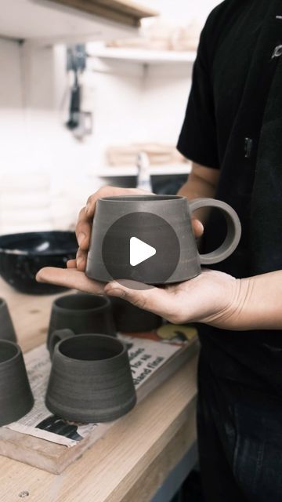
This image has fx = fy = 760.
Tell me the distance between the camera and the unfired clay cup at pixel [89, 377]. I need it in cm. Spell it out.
seventy-six centimetres

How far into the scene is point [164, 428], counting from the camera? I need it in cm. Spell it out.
eighty-one centimetres

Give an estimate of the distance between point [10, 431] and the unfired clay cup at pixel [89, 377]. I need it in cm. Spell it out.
nine centimetres

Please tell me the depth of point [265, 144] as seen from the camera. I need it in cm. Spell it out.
seventy-five centimetres

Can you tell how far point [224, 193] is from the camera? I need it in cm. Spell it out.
eighty-two centimetres

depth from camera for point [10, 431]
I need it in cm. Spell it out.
seventy-five centimetres

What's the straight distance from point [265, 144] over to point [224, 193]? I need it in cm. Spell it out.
nine centimetres

